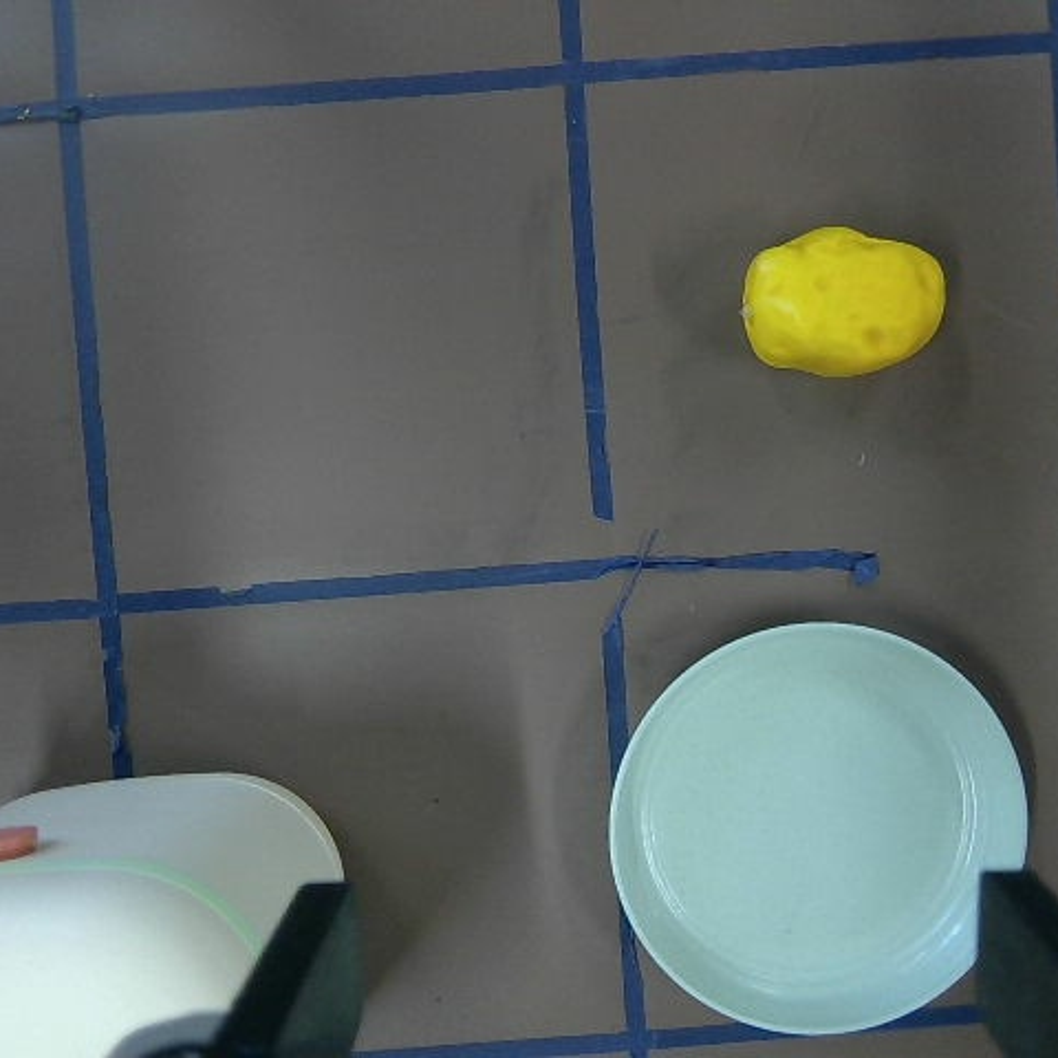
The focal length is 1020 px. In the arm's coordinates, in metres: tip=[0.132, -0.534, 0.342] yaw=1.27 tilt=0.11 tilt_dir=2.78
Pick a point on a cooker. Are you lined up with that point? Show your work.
Cooker: pixel (95, 902)
Going straight down, the gripper lands at: (608, 655)
Offset right in the picture ~ -0.173 m
Offset up in the picture ~ -0.059 m
Picture right, in the arm's axes = (cos(yaw), sin(yaw)) = (cos(1.27), sin(1.27)) = (0.296, 0.955)
Picture up, in the arm's axes = (-sin(yaw), cos(yaw)) = (-0.955, 0.296)
Move = offset right * picture right + offset up * picture up = -0.173 * (0.296, 0.955) + (-0.059) * (-0.955, 0.296) = (0.005, -0.183) m
Goal = tip + move = (0.132, -0.534) + (0.005, -0.183) = (0.137, -0.717) m
Length of the move = sqrt(0.005**2 + (-0.183)**2) = 0.183 m
Lined up (within 0.02 m)? 0.183 >= 0.02, so no
